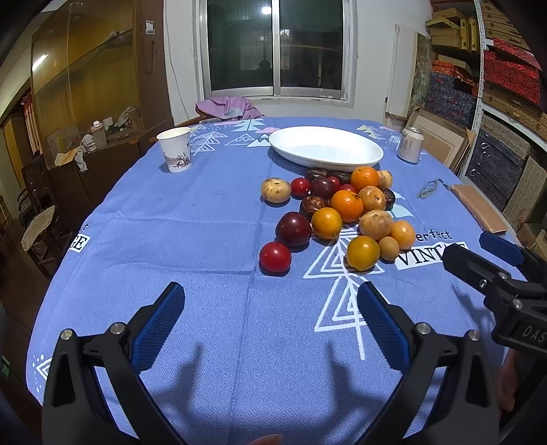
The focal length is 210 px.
Between the surface at (x=213, y=83) and the surface at (x=241, y=210), the one that lies farther from the camera is the surface at (x=213, y=83).
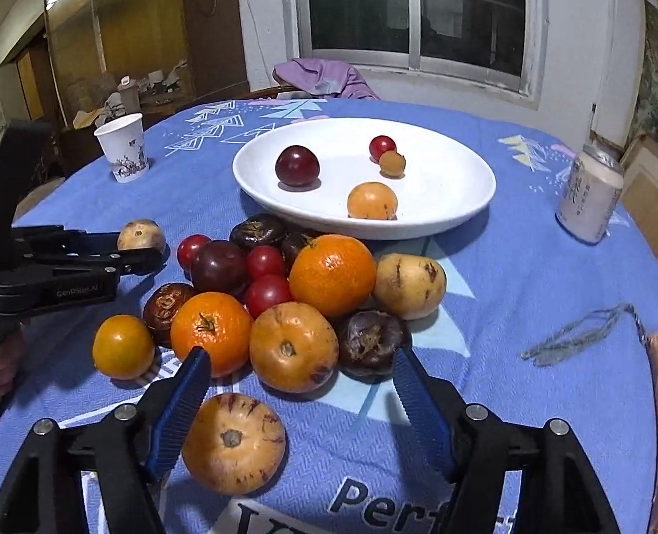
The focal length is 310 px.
Between the surface at (x=68, y=369) and the surface at (x=98, y=210), the one that lies farther from the camera is the surface at (x=98, y=210).
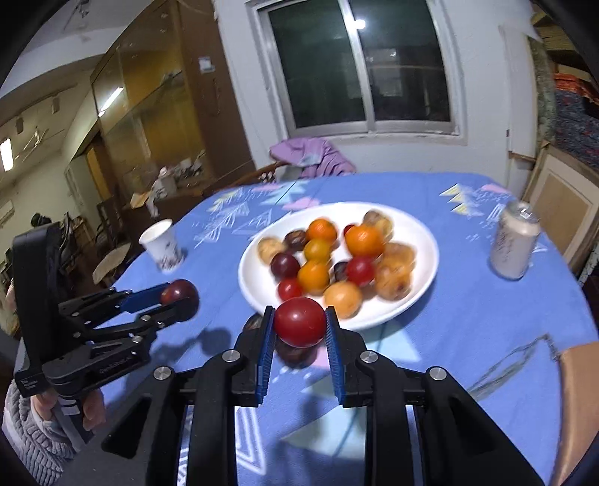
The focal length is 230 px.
Between the surface at (x=258, y=257) and the surface at (x=306, y=79), the one that lies farther from the camera is the surface at (x=306, y=79).
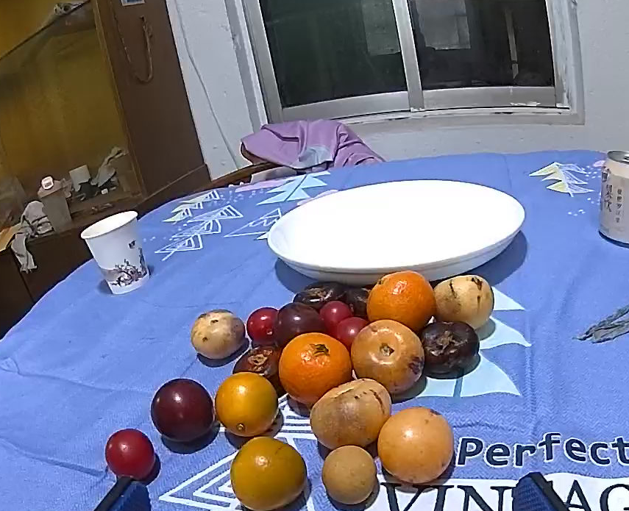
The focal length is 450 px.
Between the surface at (x=378, y=148) and the surface at (x=138, y=62), the one that lies farther from the camera is the surface at (x=378, y=148).
